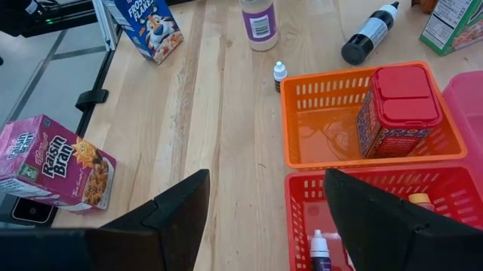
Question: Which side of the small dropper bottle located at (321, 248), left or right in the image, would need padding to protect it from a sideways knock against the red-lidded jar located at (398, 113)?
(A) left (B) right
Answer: (B) right

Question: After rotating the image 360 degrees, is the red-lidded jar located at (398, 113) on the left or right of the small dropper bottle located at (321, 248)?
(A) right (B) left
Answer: (A) right

